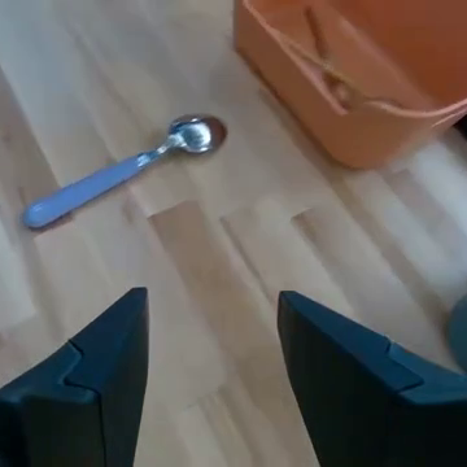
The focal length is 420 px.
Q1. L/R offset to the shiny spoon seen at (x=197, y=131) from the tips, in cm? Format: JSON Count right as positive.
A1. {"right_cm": -0.1}

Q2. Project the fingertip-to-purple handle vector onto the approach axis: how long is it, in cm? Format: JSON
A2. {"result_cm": 18.2}

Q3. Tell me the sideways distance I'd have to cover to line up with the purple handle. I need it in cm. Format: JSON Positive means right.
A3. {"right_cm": -7.6}

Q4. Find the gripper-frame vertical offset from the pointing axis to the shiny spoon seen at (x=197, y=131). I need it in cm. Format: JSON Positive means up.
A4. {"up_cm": 1.6}

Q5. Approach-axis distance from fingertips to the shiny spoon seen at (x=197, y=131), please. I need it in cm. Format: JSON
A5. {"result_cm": 22.8}

